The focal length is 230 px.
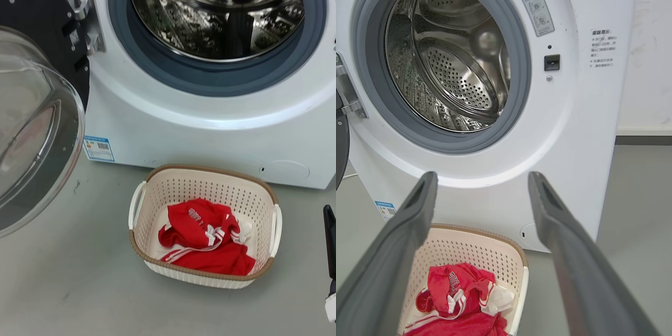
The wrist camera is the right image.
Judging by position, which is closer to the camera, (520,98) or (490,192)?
(520,98)

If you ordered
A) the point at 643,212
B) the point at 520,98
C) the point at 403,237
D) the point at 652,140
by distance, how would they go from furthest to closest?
the point at 652,140 > the point at 643,212 > the point at 520,98 > the point at 403,237

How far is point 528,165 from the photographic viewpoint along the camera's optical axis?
45.7cm

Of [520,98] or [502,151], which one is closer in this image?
[520,98]

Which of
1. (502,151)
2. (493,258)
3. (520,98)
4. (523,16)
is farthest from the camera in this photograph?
(493,258)

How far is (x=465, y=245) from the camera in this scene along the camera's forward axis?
561 millimetres

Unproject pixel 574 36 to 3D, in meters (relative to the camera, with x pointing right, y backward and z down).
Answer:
(0.095, -0.323, -0.180)

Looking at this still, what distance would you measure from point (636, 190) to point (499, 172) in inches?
21.33

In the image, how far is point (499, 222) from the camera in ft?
1.878

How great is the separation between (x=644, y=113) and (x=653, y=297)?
2.179 ft

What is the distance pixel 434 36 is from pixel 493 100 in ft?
0.907

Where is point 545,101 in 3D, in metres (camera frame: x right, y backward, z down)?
(0.067, -0.391, -0.111)

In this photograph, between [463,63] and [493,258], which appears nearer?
[493,258]

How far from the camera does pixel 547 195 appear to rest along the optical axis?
0.098 meters

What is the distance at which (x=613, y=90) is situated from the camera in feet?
1.123

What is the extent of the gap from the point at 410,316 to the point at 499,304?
20.4 cm

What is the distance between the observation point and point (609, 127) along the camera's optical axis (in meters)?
0.375

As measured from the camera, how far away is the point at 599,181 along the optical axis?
0.440 metres

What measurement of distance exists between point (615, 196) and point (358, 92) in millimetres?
793

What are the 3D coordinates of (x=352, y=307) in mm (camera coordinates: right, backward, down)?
(-38, -53, 35)

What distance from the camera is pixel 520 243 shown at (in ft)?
1.986

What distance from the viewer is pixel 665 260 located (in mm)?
602

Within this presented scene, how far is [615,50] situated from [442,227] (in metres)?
0.481
